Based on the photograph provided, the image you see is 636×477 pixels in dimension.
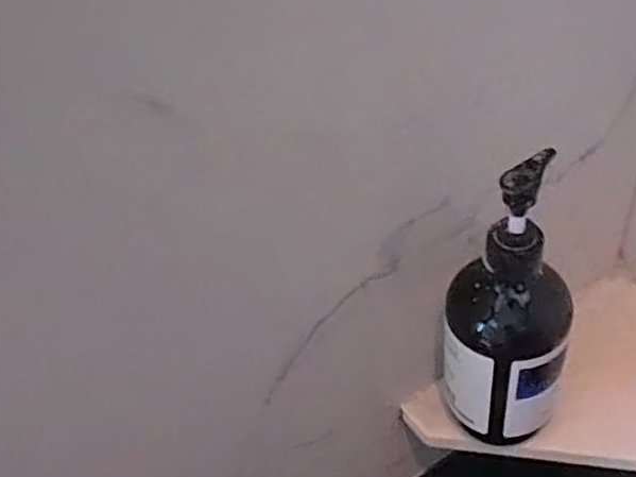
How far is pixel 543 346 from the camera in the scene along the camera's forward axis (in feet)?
1.21

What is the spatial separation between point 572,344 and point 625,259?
9.9 cm

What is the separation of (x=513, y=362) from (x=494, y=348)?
0.01 meters

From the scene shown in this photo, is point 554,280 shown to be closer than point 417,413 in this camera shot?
Yes

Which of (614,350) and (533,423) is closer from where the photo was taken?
(533,423)

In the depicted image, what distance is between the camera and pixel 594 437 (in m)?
0.44

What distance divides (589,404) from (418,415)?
0.12m

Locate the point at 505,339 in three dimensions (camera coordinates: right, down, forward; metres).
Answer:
(0.107, 0.057, 0.367)

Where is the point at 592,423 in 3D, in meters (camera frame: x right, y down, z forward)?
(0.192, 0.129, 0.447)

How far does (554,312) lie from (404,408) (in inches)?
5.63

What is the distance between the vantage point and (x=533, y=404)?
39.3cm

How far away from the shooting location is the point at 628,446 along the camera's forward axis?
42.6 cm

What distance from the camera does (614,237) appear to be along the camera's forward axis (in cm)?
54.9

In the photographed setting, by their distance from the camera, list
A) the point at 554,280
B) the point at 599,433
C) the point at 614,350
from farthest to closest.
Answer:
1. the point at 614,350
2. the point at 599,433
3. the point at 554,280

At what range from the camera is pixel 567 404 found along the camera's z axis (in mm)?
461

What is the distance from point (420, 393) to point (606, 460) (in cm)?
13.2

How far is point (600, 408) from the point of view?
17.91 inches

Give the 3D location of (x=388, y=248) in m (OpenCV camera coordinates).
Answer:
(0.040, 0.006, 0.375)

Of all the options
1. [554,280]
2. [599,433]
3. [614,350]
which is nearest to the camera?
[554,280]

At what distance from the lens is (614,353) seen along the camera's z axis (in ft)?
1.59

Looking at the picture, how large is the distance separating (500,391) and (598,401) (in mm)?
126

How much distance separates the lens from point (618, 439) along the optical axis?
1.423 feet
